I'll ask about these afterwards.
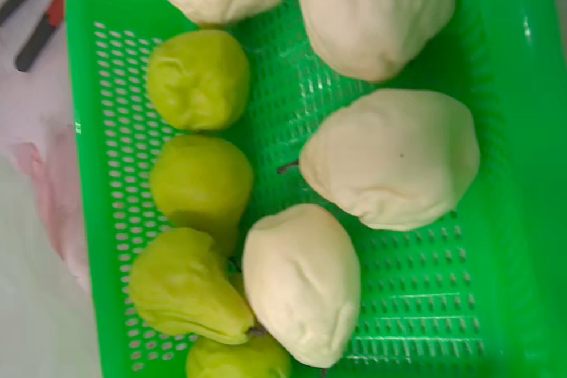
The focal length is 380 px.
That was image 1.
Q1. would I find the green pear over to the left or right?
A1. left

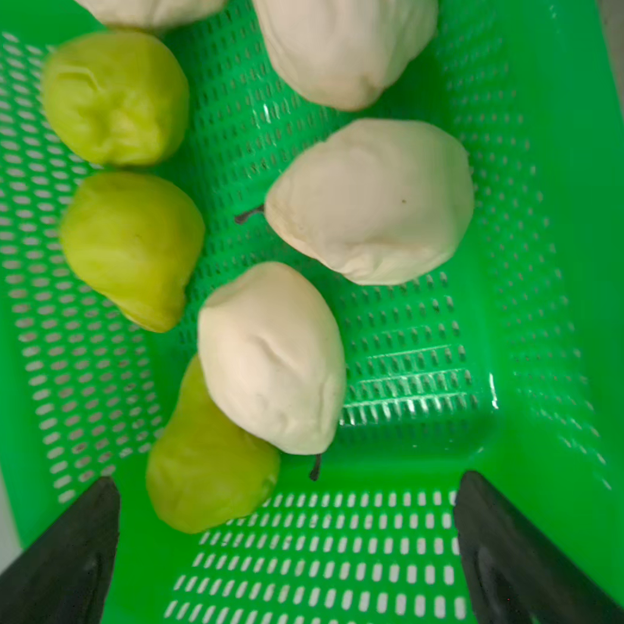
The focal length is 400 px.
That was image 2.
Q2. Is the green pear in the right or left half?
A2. left

